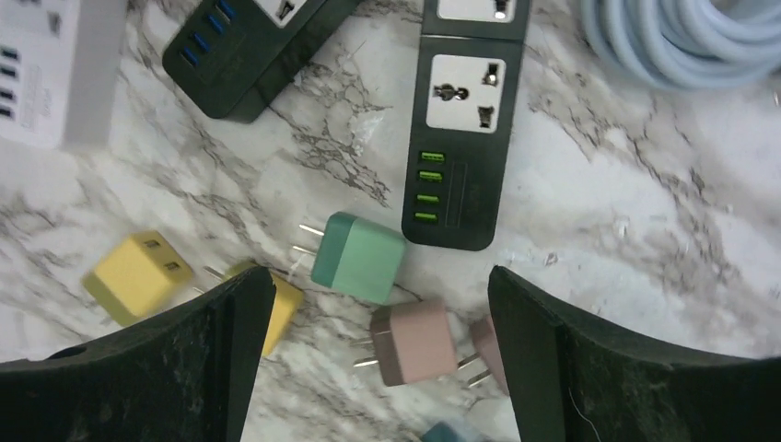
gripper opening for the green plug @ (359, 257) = 44 millimeters
